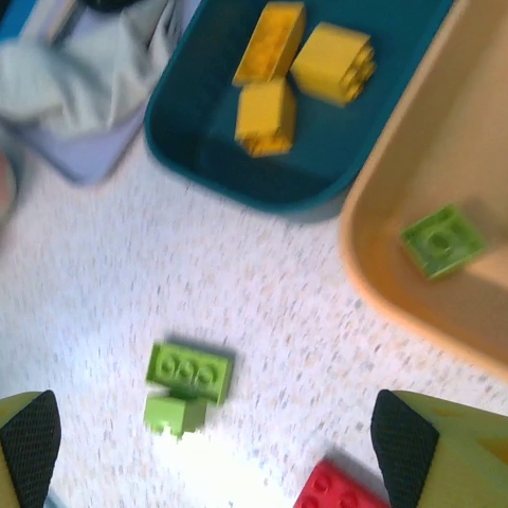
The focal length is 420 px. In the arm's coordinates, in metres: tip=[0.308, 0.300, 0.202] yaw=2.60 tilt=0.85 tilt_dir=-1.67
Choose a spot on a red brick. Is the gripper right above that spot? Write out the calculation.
Red brick: at (340, 489)
Where the gripper would land: (351, 391)
Offset right in the picture ≈ -0.008 m
Offset up in the picture ≈ -0.053 m
Picture right, in the arm's axes = (cos(yaw), sin(yaw)) = (cos(2.60), sin(2.60)) = (-0.857, 0.516)
Picture up, in the arm's axes = (-sin(yaw), cos(yaw)) = (-0.516, -0.857)
Move = offset right * picture right + offset up * picture up = -0.008 * (-0.857, 0.516) + (-0.053) * (-0.516, -0.857) = (0.034, 0.041) m
New position = tip + move = (0.308, 0.300) + (0.034, 0.041) = (0.342, 0.341) m
Distance to move = sqrt(0.034^2 + 0.041^2) = 0.053 m
Lined up (within 0.02 m)? 0.053 >= 0.02, so no
